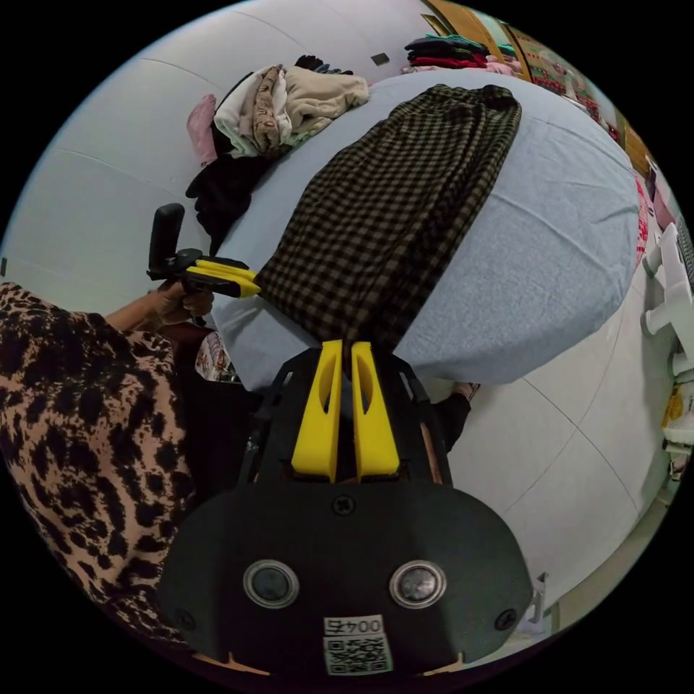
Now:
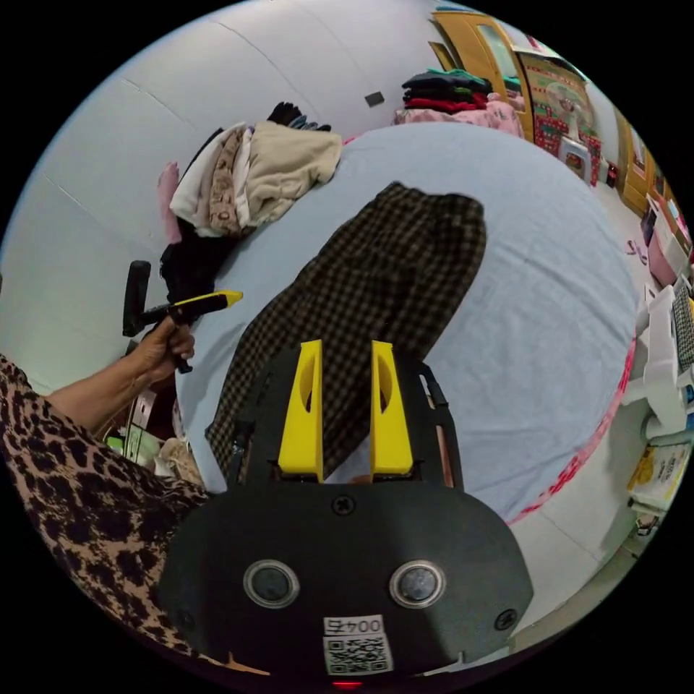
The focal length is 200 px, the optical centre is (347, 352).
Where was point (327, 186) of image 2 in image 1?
[364, 106]
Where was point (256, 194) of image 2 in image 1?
[299, 109]
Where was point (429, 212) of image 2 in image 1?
[472, 95]
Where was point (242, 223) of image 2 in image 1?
[282, 137]
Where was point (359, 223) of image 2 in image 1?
[418, 101]
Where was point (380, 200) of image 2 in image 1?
[431, 90]
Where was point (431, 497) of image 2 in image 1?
on the gripper
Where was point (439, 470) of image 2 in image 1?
on the gripper
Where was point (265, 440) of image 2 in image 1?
on the gripper
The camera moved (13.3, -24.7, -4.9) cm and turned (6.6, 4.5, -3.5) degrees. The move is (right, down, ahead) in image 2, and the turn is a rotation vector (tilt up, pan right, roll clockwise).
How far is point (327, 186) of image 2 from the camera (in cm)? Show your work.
In image 1: (364, 106)
Lens distortion: too large to triangulate
Depth ≈ 47.5 cm
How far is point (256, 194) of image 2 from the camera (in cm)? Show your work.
In image 1: (299, 109)
Lens distortion: too large to triangulate
Depth ≈ 44.4 cm
